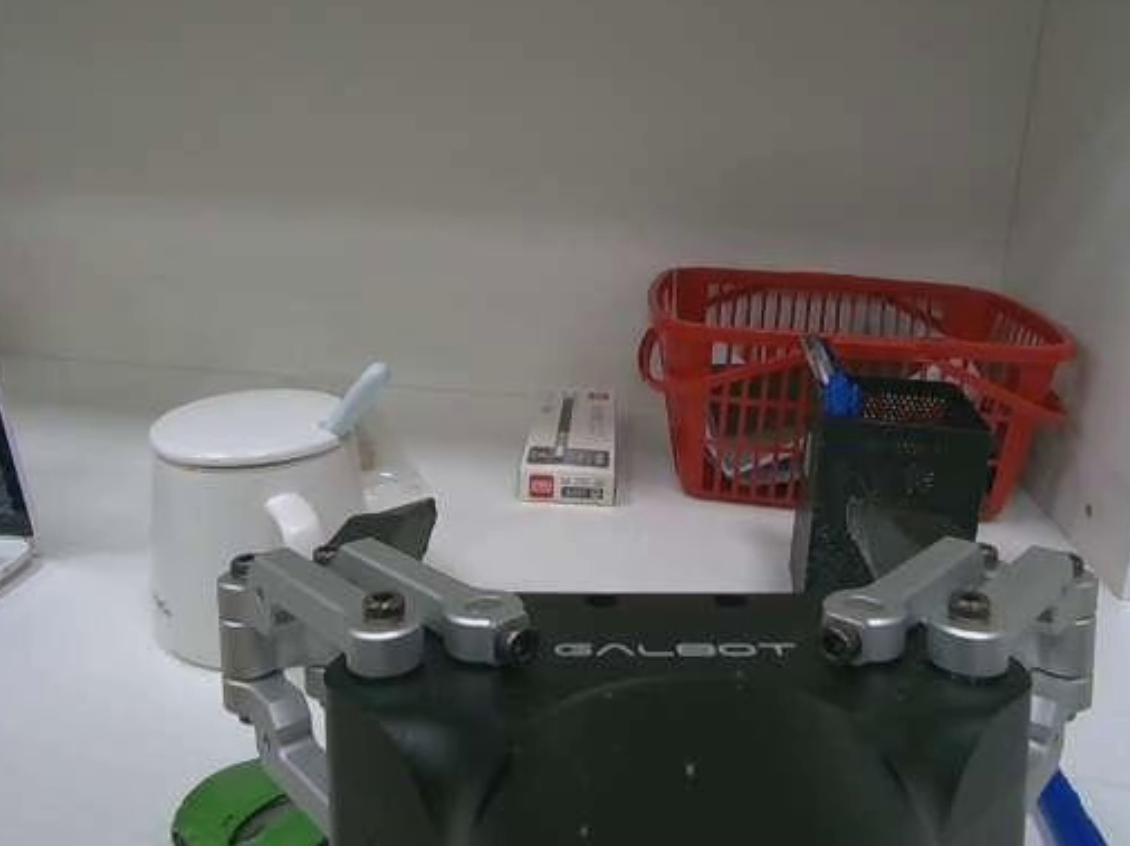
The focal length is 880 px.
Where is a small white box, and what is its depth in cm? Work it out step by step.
Location: (570, 447)
Opposite edges: (523, 448), (617, 448)
Size in pixels = 617 - 523 = 94 px
True size ≈ 5.9 cm
Depth = focal length × true size / size in pixels = 880 × 5.9 / 94 = 55.2 cm
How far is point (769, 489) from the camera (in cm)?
53.0
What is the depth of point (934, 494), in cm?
37.2
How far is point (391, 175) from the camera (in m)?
0.670
